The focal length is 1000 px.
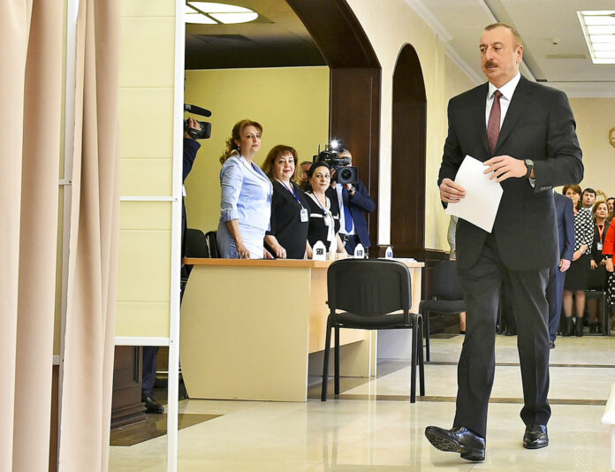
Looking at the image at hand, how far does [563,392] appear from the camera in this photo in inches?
244

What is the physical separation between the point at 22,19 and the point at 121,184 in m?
1.17

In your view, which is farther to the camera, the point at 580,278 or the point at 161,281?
the point at 580,278

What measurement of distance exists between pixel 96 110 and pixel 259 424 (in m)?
2.33

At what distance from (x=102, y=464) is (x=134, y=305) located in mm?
711

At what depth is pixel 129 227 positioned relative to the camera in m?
3.27

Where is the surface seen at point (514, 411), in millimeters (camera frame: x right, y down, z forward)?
(1095, 927, 5266)

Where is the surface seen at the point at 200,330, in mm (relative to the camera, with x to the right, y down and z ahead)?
(-613, 538, 5695)

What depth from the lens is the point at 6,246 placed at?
80.4 inches

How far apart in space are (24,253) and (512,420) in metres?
3.24

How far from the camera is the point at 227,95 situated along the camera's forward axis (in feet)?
45.4

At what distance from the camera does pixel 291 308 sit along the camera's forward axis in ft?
18.4

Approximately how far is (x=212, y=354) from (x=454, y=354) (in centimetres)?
392

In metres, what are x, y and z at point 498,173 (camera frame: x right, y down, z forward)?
(0.70, -0.23, 3.64)

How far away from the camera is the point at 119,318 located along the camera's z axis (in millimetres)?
3277

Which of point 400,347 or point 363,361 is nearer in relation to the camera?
point 363,361

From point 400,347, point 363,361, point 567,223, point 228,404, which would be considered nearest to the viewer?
point 228,404

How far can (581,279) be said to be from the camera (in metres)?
12.0

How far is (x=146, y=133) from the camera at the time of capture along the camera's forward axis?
3.27 meters

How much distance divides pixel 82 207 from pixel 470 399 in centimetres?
174

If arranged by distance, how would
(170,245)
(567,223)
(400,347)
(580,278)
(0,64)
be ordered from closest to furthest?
(0,64) < (170,245) < (400,347) < (567,223) < (580,278)

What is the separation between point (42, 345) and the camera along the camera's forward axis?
229 cm

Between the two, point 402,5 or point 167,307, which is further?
point 402,5
